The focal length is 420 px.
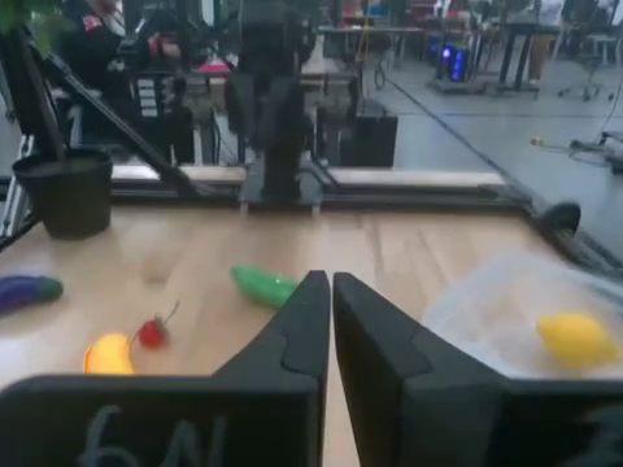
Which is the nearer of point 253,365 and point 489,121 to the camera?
point 253,365

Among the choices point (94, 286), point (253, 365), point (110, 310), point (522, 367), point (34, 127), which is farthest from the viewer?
point (34, 127)

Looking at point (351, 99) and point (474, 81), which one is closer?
point (351, 99)

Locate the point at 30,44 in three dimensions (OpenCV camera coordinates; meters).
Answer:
(-0.332, -0.223, 0.474)

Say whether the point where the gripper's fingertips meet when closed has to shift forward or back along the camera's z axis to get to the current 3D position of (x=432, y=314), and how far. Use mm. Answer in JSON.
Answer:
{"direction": "forward", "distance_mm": 223}

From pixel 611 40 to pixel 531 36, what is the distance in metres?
0.753

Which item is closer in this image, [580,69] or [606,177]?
[606,177]

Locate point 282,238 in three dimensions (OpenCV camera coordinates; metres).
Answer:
(-0.040, 0.006, 0.569)

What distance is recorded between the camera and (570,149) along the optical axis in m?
3.709

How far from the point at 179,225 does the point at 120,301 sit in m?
0.180

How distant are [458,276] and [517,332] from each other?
0.101m

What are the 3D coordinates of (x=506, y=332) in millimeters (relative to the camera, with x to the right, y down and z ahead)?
(186, 95, 411)

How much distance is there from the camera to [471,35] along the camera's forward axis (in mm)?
4709

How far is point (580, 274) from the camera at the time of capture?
389mm

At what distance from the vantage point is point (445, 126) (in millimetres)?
4335

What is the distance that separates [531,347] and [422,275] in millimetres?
139

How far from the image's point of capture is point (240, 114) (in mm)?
399

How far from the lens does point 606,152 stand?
3.501m

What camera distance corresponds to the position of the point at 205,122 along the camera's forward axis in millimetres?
450

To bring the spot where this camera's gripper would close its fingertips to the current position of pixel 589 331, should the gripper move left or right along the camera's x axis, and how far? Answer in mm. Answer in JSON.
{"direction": "right", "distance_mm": 226}

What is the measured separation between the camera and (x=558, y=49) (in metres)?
4.705

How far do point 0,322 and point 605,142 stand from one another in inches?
173.26

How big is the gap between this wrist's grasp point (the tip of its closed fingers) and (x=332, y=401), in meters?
0.252

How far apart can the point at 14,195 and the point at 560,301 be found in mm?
685

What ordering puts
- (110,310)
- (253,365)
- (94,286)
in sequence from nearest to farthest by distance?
(253,365) < (110,310) < (94,286)

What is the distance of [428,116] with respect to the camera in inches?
181.06

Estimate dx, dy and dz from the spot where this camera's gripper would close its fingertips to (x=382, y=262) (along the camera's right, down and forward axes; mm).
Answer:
(81, 18, 410)
